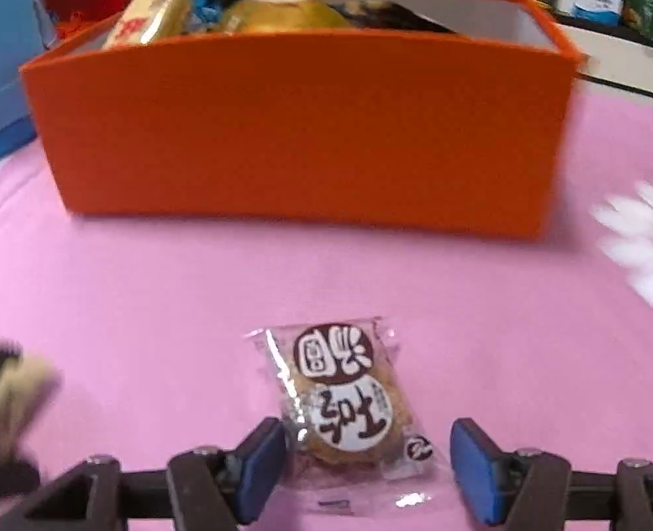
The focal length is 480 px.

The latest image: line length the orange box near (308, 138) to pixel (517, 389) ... 5.6 in.
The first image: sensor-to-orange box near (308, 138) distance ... 8.7 in.
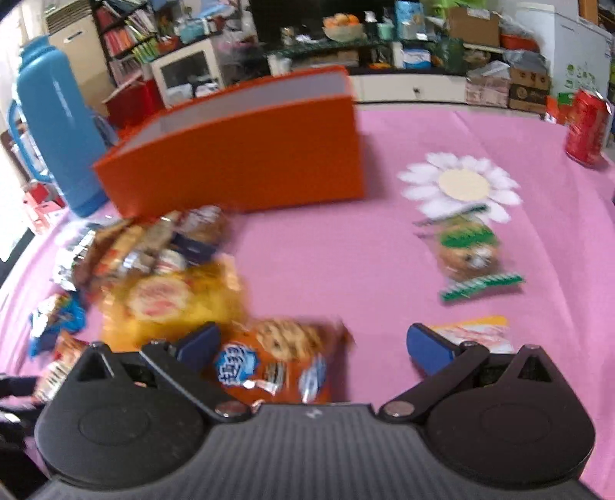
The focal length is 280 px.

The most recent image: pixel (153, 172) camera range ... 9.5 in.
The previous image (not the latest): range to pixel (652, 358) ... 7.0 in.
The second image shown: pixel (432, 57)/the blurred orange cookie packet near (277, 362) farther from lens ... Pixel (432, 57).
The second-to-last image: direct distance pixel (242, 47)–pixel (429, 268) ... 5.2 in.
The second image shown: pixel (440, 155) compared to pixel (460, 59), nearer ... Pixel (440, 155).
